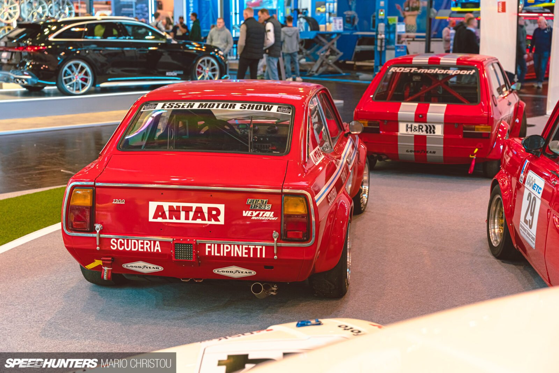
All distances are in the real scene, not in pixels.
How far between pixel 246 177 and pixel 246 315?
913 mm

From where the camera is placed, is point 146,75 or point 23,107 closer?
point 23,107

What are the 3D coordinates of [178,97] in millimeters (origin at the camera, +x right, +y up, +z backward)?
(-696, 616, -4387)

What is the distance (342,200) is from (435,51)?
18.7m

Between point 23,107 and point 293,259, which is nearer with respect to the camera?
point 293,259

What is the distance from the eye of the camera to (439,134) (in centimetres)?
729

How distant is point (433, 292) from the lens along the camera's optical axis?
14.4ft

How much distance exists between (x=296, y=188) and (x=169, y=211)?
74 cm

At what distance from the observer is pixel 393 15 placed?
73.7 ft

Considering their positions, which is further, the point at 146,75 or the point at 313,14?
the point at 313,14

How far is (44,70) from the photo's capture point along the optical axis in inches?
504

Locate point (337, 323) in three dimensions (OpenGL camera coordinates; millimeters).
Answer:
(222, -528, -2451)

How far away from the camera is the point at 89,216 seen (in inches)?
145

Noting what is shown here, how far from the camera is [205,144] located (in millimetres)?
4141

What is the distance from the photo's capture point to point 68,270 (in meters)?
4.78

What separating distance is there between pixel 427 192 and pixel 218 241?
4.20 meters

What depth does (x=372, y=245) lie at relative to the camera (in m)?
5.38

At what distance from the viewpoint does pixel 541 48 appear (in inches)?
692

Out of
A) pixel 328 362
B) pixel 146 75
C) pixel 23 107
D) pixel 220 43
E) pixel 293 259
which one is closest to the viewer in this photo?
pixel 328 362

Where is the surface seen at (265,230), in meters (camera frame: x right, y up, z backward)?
(-0.08, -0.25, -3.57)

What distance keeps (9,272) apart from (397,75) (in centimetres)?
510

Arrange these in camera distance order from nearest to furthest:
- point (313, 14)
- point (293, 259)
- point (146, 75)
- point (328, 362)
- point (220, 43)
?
1. point (328, 362)
2. point (293, 259)
3. point (146, 75)
4. point (220, 43)
5. point (313, 14)

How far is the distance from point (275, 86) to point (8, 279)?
2372 millimetres
